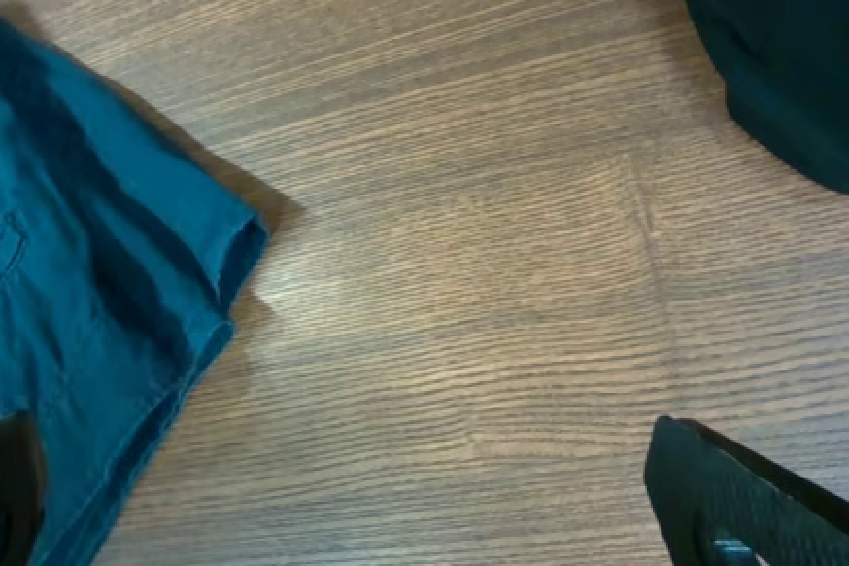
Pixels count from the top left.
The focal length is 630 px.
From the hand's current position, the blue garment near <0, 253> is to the left.
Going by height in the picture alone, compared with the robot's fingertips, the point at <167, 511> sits lower.
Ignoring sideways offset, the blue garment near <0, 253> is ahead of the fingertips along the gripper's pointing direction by 17 cm.
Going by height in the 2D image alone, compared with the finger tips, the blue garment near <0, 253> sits higher.
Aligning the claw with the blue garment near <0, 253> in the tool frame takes 16 cm to the left and 6 cm down.
